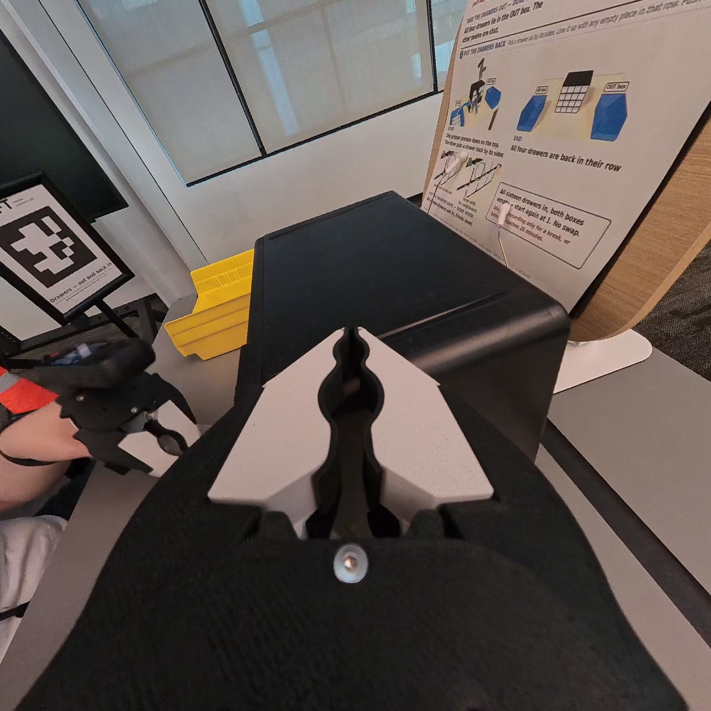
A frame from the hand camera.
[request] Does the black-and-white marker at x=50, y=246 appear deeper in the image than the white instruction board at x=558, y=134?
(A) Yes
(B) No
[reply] A
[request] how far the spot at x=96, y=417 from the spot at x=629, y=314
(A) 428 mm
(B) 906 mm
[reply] A
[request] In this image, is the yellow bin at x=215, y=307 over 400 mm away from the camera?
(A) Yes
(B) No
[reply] A
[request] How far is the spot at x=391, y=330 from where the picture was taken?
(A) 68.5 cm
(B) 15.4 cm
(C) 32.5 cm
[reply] B
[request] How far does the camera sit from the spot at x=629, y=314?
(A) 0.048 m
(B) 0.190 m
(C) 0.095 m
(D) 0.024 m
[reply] B
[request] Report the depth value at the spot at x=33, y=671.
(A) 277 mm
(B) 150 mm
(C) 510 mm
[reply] A
